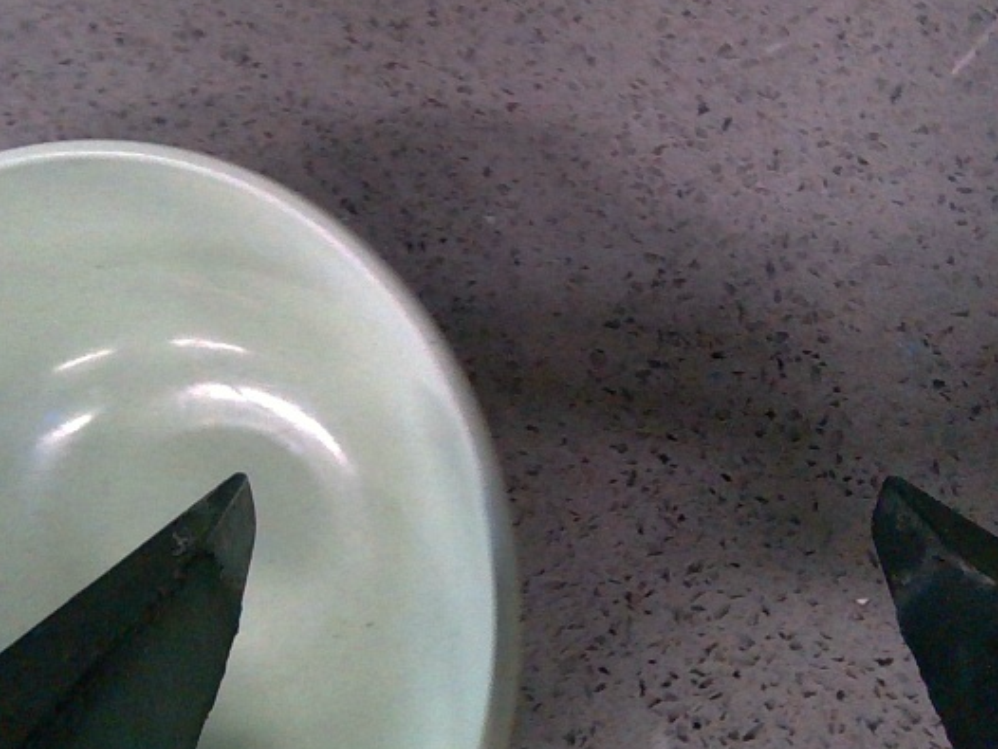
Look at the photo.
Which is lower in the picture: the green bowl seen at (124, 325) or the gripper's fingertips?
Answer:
the gripper's fingertips
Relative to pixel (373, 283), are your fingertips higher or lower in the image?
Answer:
lower
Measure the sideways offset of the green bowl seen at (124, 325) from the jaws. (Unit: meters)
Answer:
0.072 left
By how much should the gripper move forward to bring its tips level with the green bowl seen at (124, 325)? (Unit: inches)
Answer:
1.5
